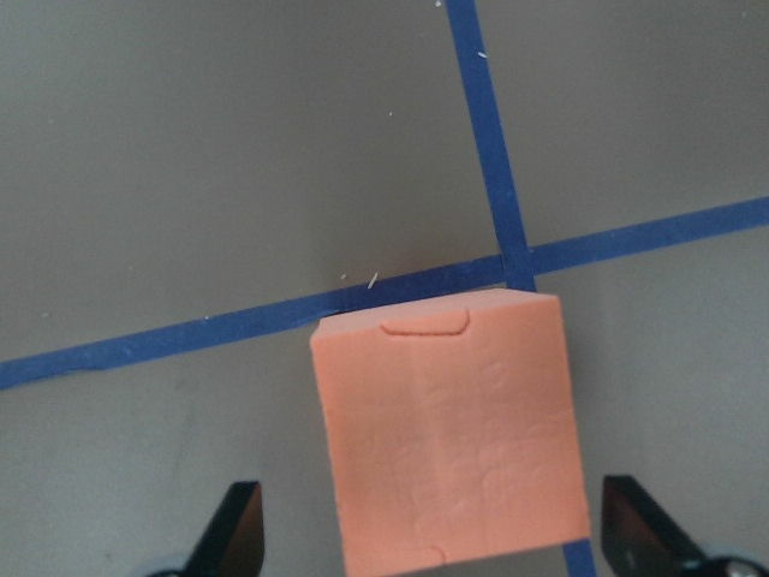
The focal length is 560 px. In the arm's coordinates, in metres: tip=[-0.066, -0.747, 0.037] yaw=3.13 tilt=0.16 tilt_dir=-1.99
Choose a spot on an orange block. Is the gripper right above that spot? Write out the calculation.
Orange block: pixel (445, 433)
Going straight down, the gripper lands at: (428, 491)
Error right in the image ≈ 0.002 m
Error up in the image ≈ 0.023 m
Image right, in the arm's axes = (cos(yaw), sin(yaw)) = (cos(3.13), sin(3.13)) = (-1.000, 0.012)
Image up, in the arm's axes = (-sin(yaw), cos(yaw)) = (-0.012, -1.000)
Move = error right × image right + error up × image up = 0.002 × (-1.000, 0.012) + 0.023 × (-0.012, -1.000) = (-0.002, -0.023) m
New position = tip + move = (-0.066, -0.747) + (-0.002, -0.023) = (-0.068, -0.770) m
Distance to move = √((-0.002)² + (-0.023)²) = 0.023 m
Lined up (within 0.02 m)? 0.023 ≥ 0.02, so no
